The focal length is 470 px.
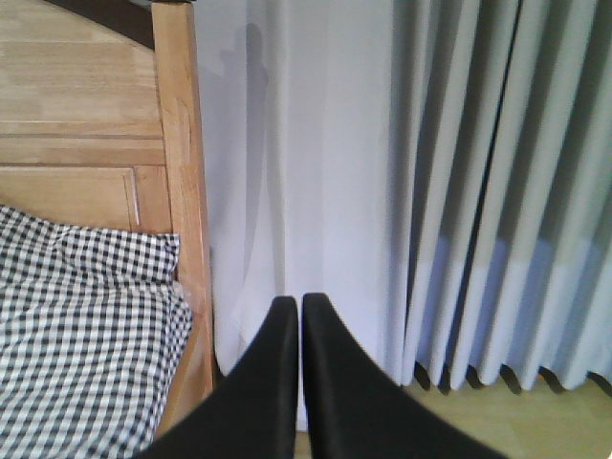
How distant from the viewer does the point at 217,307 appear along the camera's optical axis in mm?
1102

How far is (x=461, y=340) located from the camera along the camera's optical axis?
1.307 metres

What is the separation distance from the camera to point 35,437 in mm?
586

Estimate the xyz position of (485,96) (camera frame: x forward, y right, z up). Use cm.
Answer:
(107.3, 42.4, 25.4)

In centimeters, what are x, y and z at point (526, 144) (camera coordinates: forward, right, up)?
(115.7, 55.7, 15.6)

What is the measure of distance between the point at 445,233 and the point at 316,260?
38.6 centimetres

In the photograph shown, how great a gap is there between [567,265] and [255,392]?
134.9 centimetres

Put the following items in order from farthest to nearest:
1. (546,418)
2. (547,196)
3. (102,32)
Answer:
(546,418) > (547,196) > (102,32)

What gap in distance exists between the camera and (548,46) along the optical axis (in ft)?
3.537

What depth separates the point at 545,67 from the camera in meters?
1.091

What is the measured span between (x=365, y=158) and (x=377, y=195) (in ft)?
0.287

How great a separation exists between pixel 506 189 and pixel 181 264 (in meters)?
0.826

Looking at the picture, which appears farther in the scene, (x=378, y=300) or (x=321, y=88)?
(x=378, y=300)

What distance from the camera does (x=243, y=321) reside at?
110.6 centimetres

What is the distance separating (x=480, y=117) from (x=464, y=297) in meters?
0.483

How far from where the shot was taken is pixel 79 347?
0.749 meters

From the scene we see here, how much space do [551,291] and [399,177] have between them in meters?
0.527

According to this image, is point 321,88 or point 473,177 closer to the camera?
point 321,88

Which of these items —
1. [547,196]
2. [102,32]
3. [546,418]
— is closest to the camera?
[102,32]

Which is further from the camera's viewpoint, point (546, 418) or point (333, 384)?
point (546, 418)

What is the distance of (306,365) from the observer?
9.9 centimetres

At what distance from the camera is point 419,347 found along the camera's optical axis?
4.527ft

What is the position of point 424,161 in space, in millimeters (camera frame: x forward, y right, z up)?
(1144, 308, 116)
